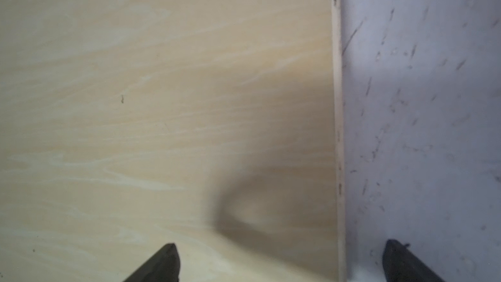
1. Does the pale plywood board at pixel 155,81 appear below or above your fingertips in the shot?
Above.
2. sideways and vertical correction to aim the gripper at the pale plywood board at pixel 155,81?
7.1 cm to the left and 5.6 cm up.
